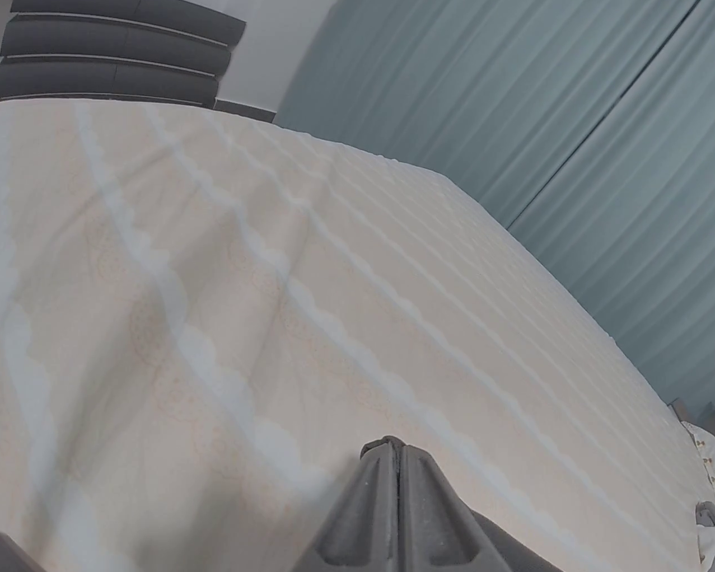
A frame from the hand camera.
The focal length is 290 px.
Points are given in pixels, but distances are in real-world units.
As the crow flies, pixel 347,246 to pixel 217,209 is 11.5 centimetres.
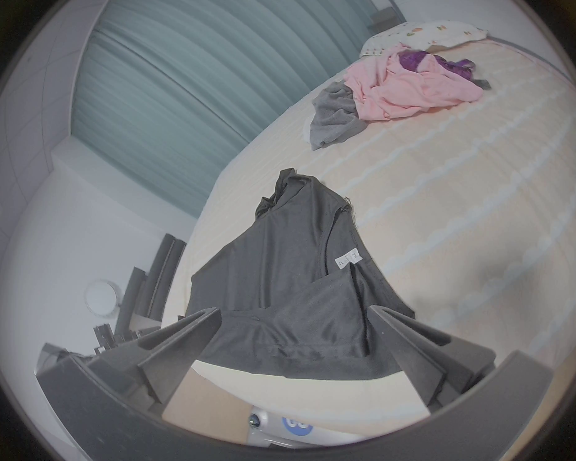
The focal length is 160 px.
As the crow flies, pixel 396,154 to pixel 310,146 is 26.8 centimetres.
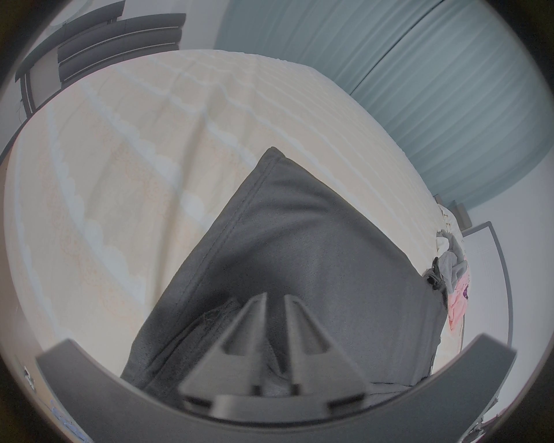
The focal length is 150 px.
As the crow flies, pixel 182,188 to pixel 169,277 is 6.7 centimetres.
